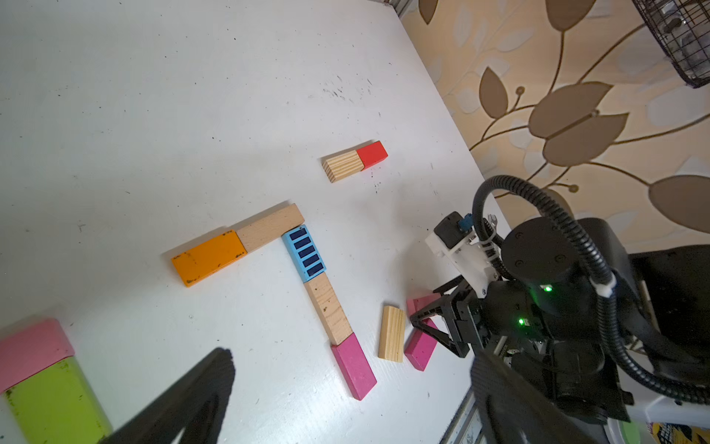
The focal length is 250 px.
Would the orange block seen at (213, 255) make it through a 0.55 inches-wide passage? No
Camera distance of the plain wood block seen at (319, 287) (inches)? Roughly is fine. About 11 inches
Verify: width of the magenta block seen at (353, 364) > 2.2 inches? No
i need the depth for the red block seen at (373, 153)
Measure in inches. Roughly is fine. About 16 inches
